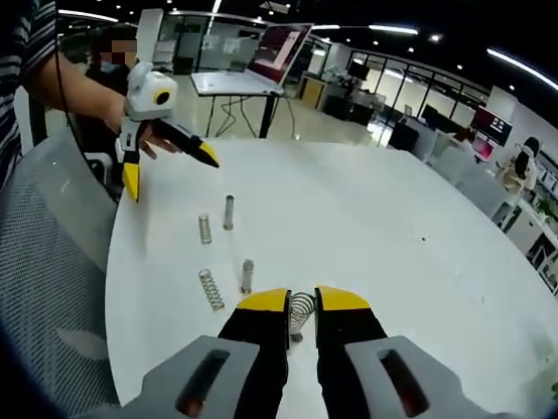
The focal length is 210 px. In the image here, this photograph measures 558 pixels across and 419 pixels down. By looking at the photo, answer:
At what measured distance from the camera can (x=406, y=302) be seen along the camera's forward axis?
270mm

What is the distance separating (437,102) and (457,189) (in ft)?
17.233

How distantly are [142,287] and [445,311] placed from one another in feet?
1.532

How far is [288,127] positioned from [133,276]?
3399 mm

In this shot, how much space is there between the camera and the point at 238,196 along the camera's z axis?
0.399 metres

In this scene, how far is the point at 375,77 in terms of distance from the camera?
15.631 feet

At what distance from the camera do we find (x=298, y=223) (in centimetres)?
37.6

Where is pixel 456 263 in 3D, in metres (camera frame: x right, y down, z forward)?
(0.410, 0.136, 0.358)

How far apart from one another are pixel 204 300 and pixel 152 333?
81 millimetres

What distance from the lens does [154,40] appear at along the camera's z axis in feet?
11.391

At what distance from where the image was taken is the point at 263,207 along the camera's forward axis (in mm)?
390

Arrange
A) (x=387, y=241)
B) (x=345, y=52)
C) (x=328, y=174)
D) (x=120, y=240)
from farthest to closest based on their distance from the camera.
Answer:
(x=345, y=52) > (x=328, y=174) > (x=387, y=241) > (x=120, y=240)

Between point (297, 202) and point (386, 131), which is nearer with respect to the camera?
point (297, 202)

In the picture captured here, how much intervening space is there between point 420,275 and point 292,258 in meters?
0.246

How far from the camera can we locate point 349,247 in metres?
0.352

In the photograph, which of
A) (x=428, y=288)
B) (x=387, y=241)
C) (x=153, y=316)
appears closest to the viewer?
(x=153, y=316)

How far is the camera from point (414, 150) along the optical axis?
3.922 meters

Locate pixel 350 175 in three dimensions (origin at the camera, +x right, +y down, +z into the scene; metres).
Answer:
(0.201, -0.095, 0.575)

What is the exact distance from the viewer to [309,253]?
326 mm

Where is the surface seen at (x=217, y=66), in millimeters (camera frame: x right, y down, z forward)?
(-1723, -3713, 4548)

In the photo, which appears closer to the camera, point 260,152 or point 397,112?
point 260,152

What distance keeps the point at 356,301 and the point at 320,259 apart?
0.774 ft

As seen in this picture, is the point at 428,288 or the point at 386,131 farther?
the point at 386,131
